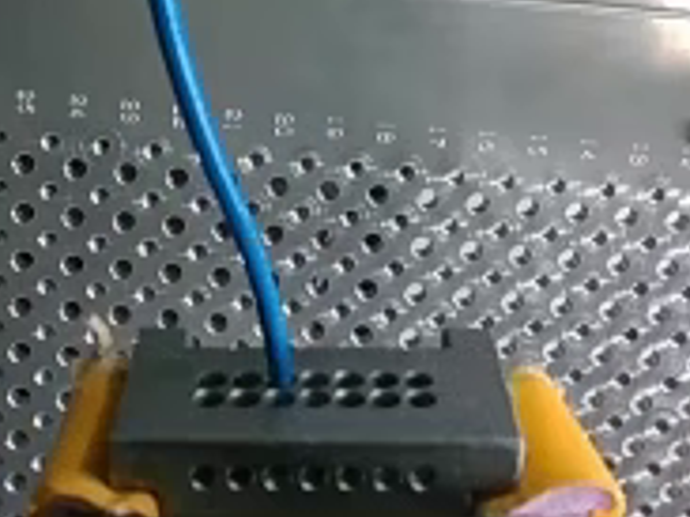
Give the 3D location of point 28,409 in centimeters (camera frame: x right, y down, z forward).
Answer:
(-13.3, 6.3, 47.1)

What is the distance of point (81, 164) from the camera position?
1.459 feet

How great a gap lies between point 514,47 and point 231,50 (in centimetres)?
10.8

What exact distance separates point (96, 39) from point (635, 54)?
205 millimetres

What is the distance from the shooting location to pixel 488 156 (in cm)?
44.7

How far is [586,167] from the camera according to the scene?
0.450 meters

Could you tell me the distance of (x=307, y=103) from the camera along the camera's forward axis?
43.6cm

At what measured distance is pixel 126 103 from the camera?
0.433 metres

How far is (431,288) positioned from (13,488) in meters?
0.199

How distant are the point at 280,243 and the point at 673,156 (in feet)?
0.518

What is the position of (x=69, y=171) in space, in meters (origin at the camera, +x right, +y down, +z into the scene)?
(-0.108, -0.034, 0.442)

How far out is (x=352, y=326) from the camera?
468 mm

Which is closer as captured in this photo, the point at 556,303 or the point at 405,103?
the point at 405,103

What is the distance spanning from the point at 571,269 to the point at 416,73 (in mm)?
103

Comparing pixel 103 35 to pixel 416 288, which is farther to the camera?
pixel 416 288

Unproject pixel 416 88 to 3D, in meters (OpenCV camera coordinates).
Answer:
(0.028, -0.065, 0.437)

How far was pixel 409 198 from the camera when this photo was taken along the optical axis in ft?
1.478

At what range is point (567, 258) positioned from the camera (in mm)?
466

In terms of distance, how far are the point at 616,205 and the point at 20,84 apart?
9.36 inches

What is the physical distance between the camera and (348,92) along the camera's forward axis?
43.6cm

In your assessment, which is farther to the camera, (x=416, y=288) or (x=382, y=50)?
(x=416, y=288)
